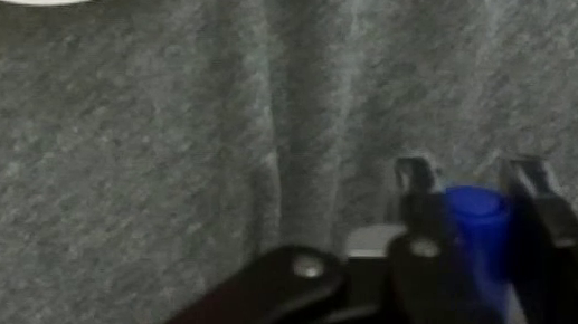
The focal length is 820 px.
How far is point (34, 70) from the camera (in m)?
0.21
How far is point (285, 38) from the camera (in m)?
0.22
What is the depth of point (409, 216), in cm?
14.3
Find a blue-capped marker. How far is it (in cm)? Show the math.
Location: (476, 205)
Endpoints: (472, 186), (506, 291)
Span in the image = sqrt((506 - 472)**2 + (291 - 186)**2) = 110 px
Real span ~ 2.1 cm
Depth = focal length * real span / span in the image = 820 * 2.1 / 110 = 15.7 cm
